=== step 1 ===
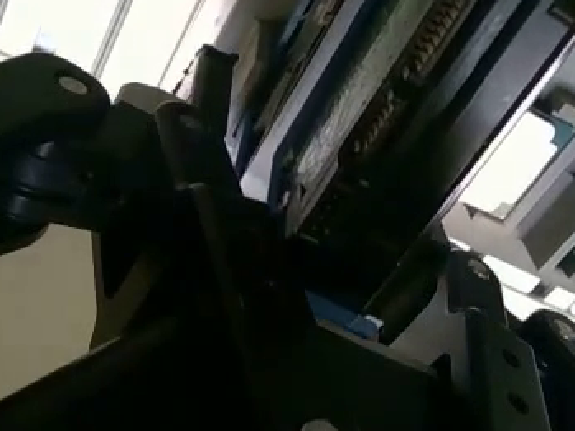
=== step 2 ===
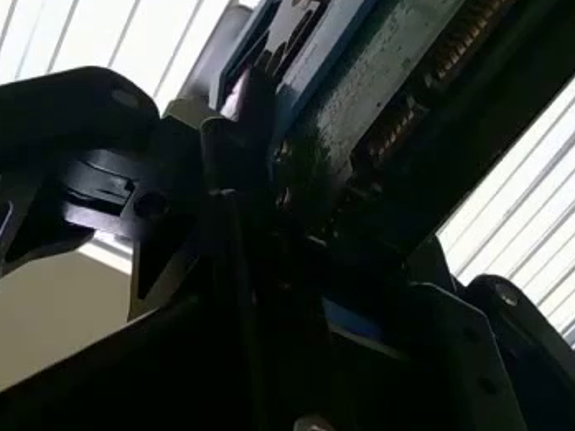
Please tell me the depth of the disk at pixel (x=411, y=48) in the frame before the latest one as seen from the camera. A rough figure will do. ~8 cm.
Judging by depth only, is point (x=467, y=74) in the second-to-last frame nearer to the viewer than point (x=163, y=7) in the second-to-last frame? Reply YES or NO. YES.
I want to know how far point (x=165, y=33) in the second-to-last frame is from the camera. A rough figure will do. ~24 cm.
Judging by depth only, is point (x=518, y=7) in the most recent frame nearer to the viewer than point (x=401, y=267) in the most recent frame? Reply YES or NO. YES.
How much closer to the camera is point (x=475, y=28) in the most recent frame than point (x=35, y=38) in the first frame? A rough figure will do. 15 cm.
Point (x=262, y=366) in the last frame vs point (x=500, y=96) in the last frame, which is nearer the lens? Point (x=262, y=366) in the last frame.
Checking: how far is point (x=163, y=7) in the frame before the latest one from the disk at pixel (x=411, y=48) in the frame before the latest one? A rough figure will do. ~17 cm.
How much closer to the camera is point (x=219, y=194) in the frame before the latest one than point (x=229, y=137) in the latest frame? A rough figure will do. 2 cm.
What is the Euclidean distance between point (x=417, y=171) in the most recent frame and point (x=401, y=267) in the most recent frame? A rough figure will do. ~2 cm.
